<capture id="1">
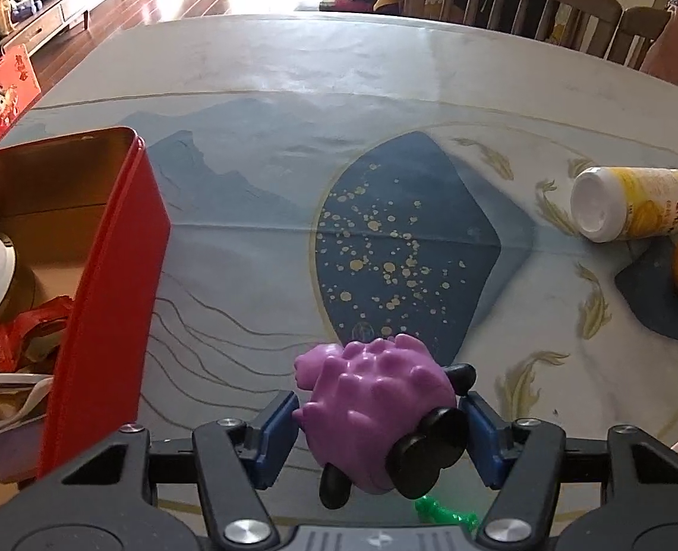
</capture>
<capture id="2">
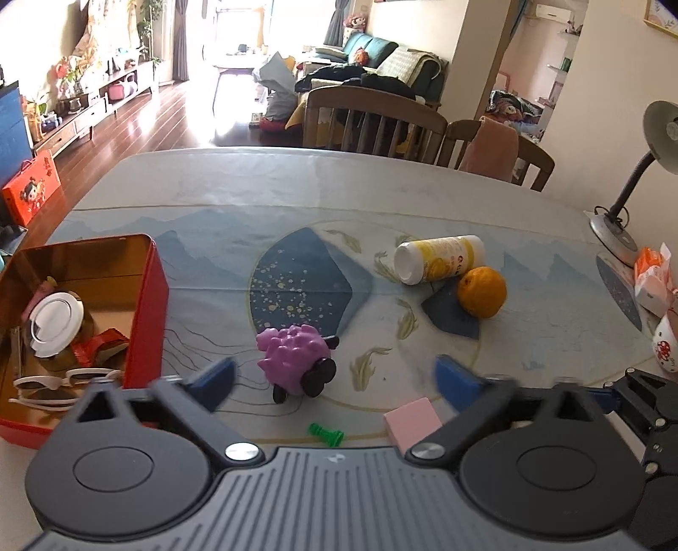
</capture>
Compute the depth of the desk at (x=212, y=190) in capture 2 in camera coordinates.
The camera sees the desk at (x=212, y=190) in capture 2 at a depth of 0.403m.
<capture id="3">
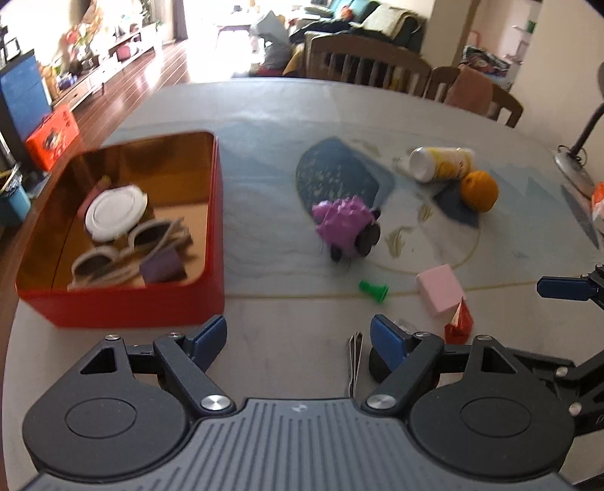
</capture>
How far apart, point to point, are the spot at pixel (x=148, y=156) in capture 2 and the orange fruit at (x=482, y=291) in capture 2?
The orange fruit at (x=482, y=291) in capture 2 lies at a distance from the spot at pixel (x=148, y=156) in capture 2 of about 0.550m.
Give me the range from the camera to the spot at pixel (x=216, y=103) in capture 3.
Seen from the camera, the spot at pixel (x=216, y=103) in capture 3 lies at a depth of 0.418m.
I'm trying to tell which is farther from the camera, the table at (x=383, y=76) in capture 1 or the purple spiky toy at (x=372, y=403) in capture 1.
Ranking the table at (x=383, y=76) in capture 1 and the purple spiky toy at (x=372, y=403) in capture 1 by depth, the farther comes out as the table.
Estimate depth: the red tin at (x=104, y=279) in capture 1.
The distance from the camera to the red tin at (x=104, y=279) in capture 1 comes out to 0.153m.
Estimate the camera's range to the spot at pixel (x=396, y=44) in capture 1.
The spot at pixel (x=396, y=44) in capture 1 appears at a camera distance of 0.380m.
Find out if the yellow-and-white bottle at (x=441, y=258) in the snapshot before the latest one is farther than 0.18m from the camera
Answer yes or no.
yes
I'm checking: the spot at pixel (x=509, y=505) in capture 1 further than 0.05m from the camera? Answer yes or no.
yes
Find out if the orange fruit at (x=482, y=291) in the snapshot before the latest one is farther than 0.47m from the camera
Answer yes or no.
no
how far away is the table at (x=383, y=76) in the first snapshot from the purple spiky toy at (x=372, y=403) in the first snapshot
The distance from the purple spiky toy at (x=372, y=403) in the first snapshot to the table at (x=383, y=76) in the first snapshot is 0.299m.
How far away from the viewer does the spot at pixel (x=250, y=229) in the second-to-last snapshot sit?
The distance between the lens and the spot at pixel (x=250, y=229) in the second-to-last snapshot is 0.361m.
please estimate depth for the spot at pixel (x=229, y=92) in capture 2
The distance between the lens and the spot at pixel (x=229, y=92) in capture 2 is 2.719m.
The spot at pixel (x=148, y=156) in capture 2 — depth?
The depth of the spot at pixel (x=148, y=156) in capture 2 is 0.455m.
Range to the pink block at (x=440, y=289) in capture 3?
The camera is separated from the pink block at (x=440, y=289) in capture 3 by 0.235m.
